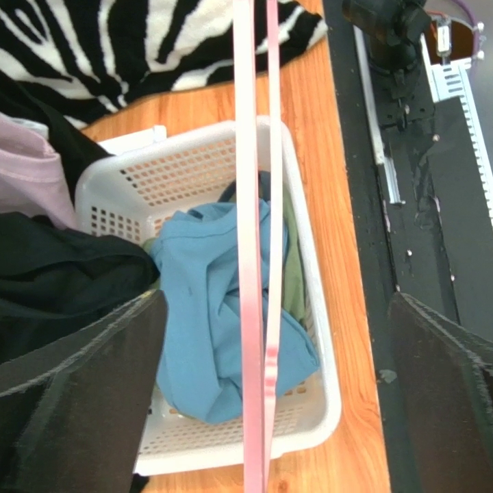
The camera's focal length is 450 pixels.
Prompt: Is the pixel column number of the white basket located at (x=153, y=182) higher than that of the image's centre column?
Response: no

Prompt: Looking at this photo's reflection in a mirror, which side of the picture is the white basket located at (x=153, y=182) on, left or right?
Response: right

